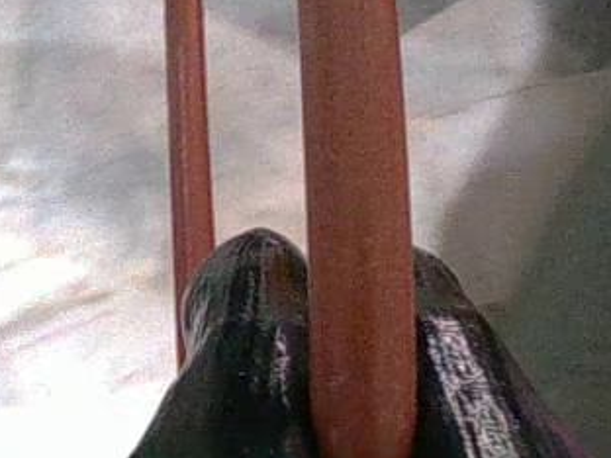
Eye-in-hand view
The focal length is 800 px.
point (x=463, y=159) depth from viewpoint: 36.6 in
depth to point (x=339, y=94): 2.8 in
point (x=476, y=179)–point (x=339, y=94) distance: 34.9 in
point (x=476, y=179) distance to camera: 36.7 in
distance from camera to point (x=435, y=14): 37.1 in
point (x=367, y=245) vs point (x=49, y=390) closest: point (x=367, y=245)
depth to point (x=100, y=419): 29.6 in
